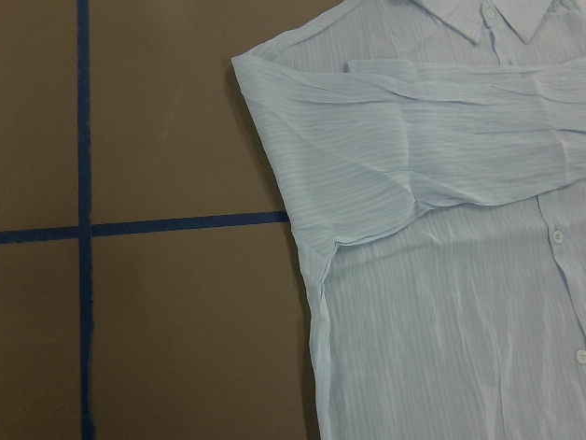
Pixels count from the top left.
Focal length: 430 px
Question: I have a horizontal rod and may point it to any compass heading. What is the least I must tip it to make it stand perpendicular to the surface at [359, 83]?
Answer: 87 degrees.

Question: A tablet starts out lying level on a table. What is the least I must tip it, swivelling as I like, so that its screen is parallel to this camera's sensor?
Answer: 20 degrees.

